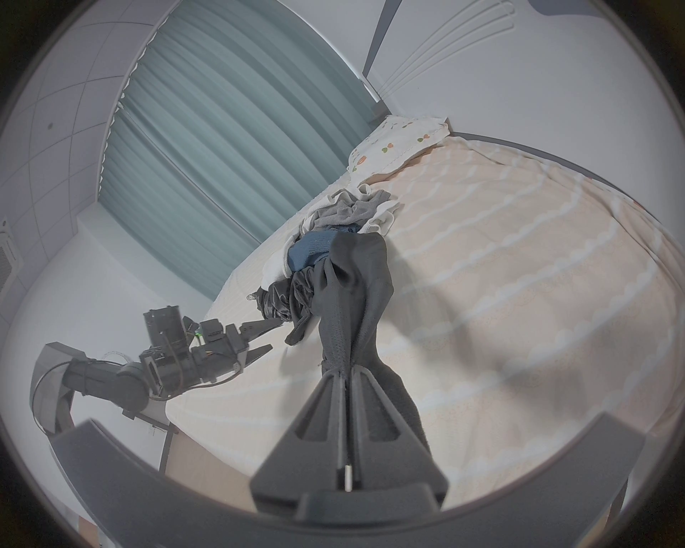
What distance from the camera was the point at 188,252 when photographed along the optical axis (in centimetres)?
202.5

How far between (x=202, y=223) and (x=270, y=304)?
6.577 feet

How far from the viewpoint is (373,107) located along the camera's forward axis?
1115 mm

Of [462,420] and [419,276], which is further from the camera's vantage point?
[419,276]

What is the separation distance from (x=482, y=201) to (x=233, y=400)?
0.716m

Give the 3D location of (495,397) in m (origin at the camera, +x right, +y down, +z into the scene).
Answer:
(0.142, 0.113, 0.119)

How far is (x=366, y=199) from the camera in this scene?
20.43 inches

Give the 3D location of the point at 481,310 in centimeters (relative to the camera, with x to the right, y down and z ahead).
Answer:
(16.0, 4.1, 17.9)

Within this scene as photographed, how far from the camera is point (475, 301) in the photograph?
191 millimetres

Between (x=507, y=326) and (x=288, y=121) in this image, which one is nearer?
(x=507, y=326)

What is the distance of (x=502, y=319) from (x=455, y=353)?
2.48 inches

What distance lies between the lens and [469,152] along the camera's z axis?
1.202ft

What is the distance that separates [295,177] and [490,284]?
1.677 meters

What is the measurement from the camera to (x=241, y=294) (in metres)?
0.943

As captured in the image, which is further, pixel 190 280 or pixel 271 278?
pixel 190 280

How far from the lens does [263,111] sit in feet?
3.620

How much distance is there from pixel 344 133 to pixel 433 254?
1484 mm

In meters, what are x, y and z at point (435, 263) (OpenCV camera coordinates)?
(0.145, -0.017, 0.267)

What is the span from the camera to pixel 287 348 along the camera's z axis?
14.98 inches

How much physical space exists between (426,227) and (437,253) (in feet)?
0.255

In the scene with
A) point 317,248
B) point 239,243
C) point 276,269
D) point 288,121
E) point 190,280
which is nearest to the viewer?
point 317,248

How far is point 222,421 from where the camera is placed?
1.154ft

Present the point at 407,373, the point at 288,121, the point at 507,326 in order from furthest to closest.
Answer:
the point at 288,121 → the point at 407,373 → the point at 507,326
